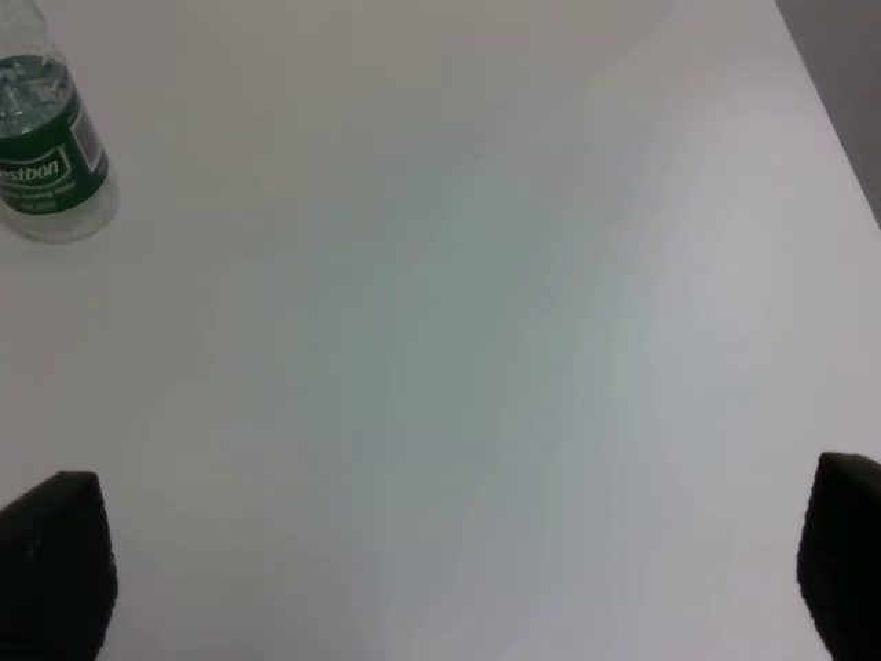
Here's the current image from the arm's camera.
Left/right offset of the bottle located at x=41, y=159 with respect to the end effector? Left by 0.167 metres
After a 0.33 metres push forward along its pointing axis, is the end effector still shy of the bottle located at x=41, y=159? No
